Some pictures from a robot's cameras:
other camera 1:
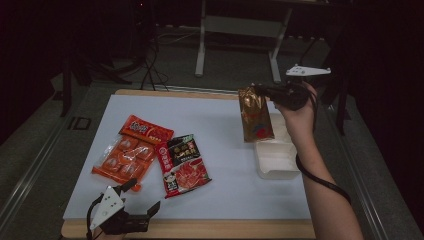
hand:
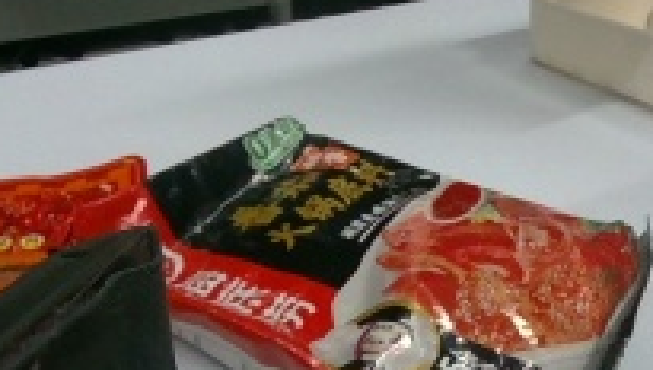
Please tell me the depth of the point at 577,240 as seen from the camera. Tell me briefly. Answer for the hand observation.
Roughly 24.1 centimetres from the viewpoint.
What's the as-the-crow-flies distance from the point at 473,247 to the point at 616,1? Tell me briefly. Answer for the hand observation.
About 35.0 centimetres apart.
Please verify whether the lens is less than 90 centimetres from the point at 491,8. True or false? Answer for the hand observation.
true
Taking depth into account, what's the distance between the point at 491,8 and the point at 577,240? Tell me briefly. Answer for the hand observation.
45.4 centimetres
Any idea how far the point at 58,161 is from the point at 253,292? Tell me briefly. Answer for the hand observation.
About 18.5 centimetres, straight-line.
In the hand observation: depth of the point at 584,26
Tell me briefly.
About 45.1 centimetres from the camera.
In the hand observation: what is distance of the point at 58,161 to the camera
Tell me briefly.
It's roughly 38.4 centimetres from the lens.
